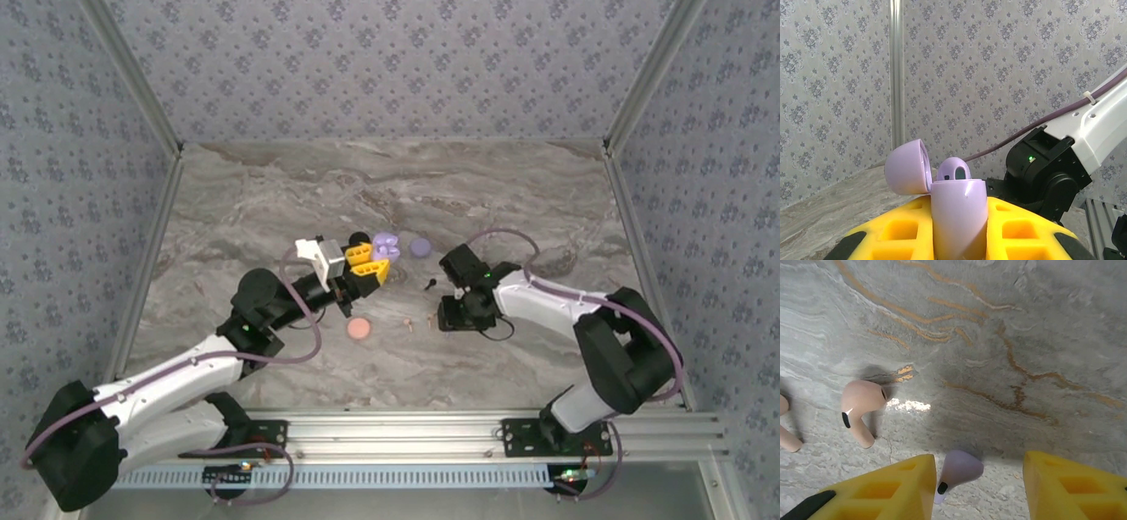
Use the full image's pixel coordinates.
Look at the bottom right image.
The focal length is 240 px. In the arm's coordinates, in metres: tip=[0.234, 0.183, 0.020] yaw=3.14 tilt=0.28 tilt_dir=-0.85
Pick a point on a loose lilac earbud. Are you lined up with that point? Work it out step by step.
Loose lilac earbud: at (957, 467)
Where the gripper would land: (980, 459)
Gap right in the picture ≈ -0.009 m
Gap up in the picture ≈ -0.001 m
Picture right, in the arm's axes = (cos(yaw), sin(yaw)) = (cos(3.14), sin(3.14)) = (-1.000, 0.002)
Picture up, in the arm's axes = (-sin(yaw), cos(yaw)) = (-0.002, -1.000)
Move = gap right × picture right + gap up × picture up = -0.009 × (-1.000, 0.002) + (-0.001) × (-0.002, -1.000) = (0.009, 0.001) m
Goal = tip + move = (0.234, 0.183) + (0.009, 0.001) = (0.243, 0.184) m
Length of the move = √(0.009² + 0.001²) = 0.009 m
Lined up (within 0.02 m)? 0.009 < 0.02, so yes
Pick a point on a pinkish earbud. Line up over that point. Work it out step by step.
Pinkish earbud: at (861, 405)
Where the gripper would land: (980, 459)
Gap right in the picture ≈ -0.046 m
Gap up in the picture ≈ 0.023 m
Picture right, in the arm's axes = (cos(yaw), sin(yaw)) = (cos(3.14), sin(3.14)) = (-1.000, 0.002)
Picture up, in the arm's axes = (-sin(yaw), cos(yaw)) = (-0.002, -1.000)
Move = gap right × picture right + gap up × picture up = -0.046 × (-1.000, 0.002) + 0.023 × (-0.002, -1.000) = (0.046, -0.023) m
Goal = tip + move = (0.234, 0.183) + (0.046, -0.023) = (0.280, 0.160) m
Length of the move = √(0.046² + (-0.023)²) = 0.051 m
Lined up before the move (within 0.02 m)? 0.051 ≥ 0.02, so no
